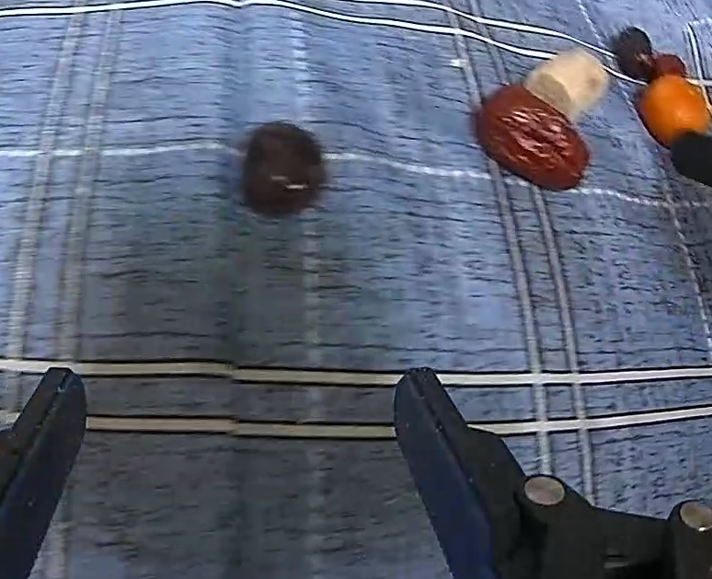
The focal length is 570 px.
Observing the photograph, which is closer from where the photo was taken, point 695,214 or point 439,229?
point 439,229

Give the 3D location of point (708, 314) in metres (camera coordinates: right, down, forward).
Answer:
(0.144, 0.014, 0.196)

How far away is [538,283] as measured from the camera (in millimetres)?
181

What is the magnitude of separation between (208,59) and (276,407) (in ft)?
0.398

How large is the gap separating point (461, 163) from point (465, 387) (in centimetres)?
7.7

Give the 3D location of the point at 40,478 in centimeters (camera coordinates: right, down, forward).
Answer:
(-5.0, 3.3, 7.9)

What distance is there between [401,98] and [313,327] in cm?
9.2

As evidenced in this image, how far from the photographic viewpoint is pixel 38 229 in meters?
0.145

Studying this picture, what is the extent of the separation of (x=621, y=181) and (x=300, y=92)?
133 millimetres

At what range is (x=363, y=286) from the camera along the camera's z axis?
165 mm

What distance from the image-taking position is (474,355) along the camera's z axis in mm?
166

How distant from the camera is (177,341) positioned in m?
0.145

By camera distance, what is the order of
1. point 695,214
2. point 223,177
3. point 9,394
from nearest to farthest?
1. point 9,394
2. point 223,177
3. point 695,214

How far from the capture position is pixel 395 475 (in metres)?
0.147

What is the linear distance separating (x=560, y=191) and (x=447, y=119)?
1.97 inches

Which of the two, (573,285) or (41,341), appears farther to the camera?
(573,285)

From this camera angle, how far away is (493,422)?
0.159 m

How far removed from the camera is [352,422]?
0.150 meters

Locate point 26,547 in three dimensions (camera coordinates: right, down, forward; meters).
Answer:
(-0.048, 0.042, 0.070)

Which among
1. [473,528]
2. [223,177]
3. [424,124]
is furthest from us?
[424,124]

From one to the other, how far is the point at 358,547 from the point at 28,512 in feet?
0.289

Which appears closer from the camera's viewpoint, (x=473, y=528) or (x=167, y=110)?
(x=473, y=528)

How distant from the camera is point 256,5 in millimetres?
197
